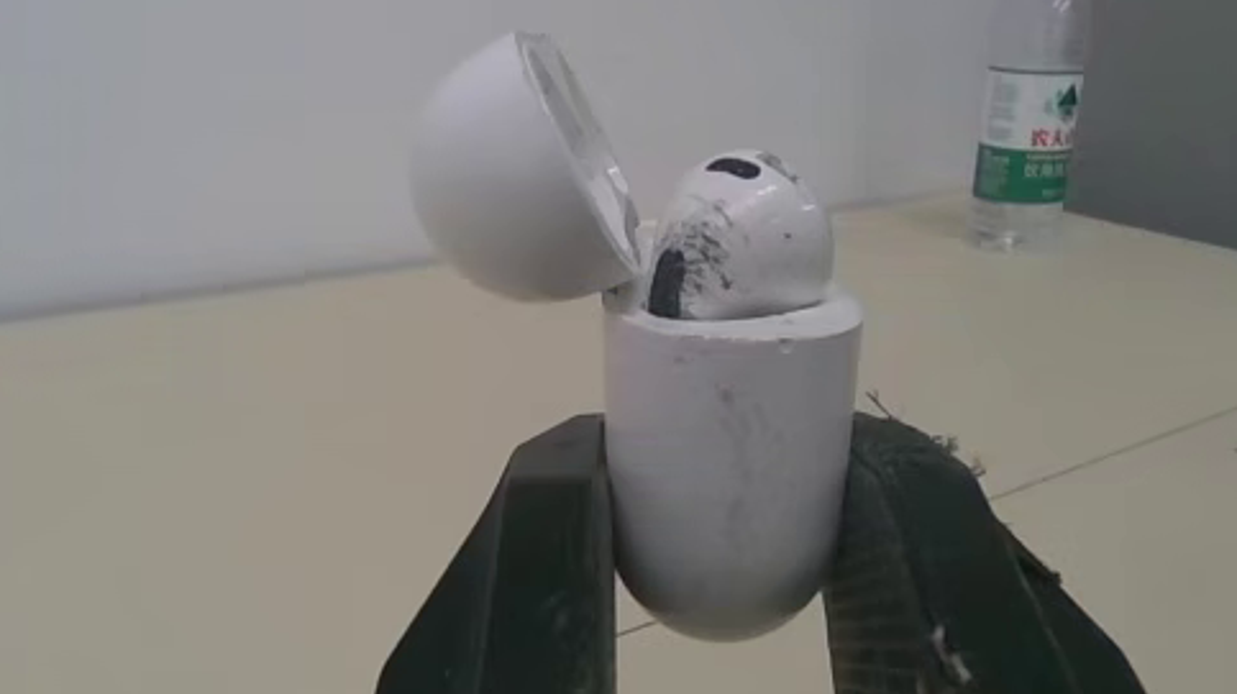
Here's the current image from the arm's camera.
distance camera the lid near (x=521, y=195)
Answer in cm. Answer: 7.5 centimeters
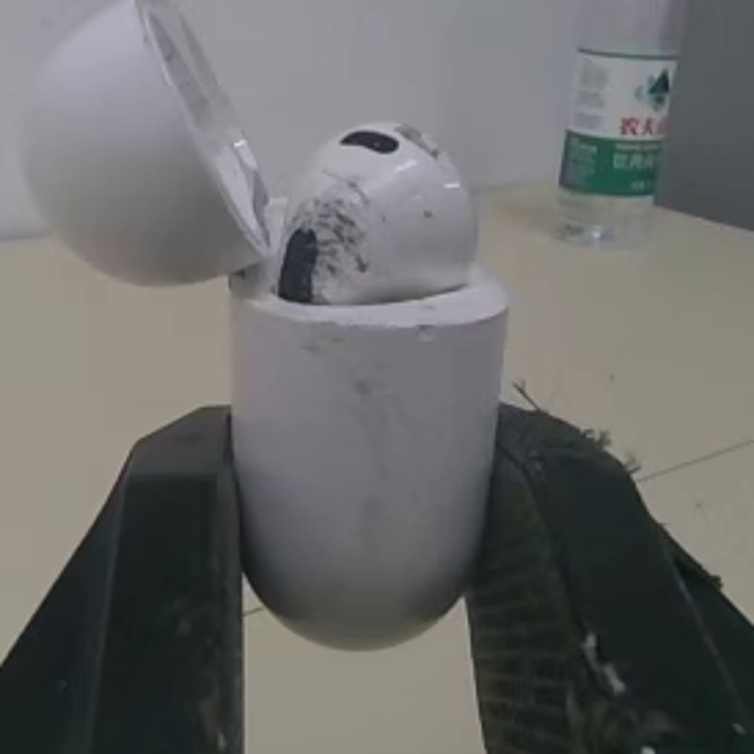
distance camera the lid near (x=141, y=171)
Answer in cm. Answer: 7.3 centimeters
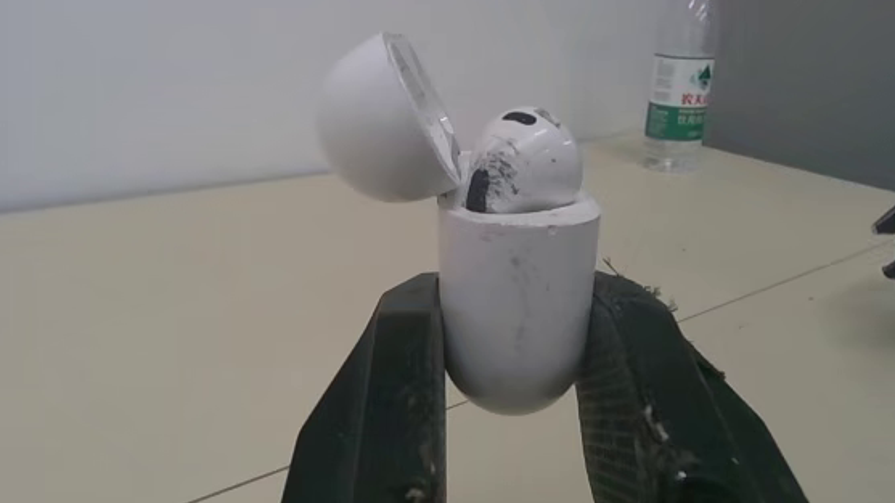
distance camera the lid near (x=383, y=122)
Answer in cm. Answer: 7.2 centimeters
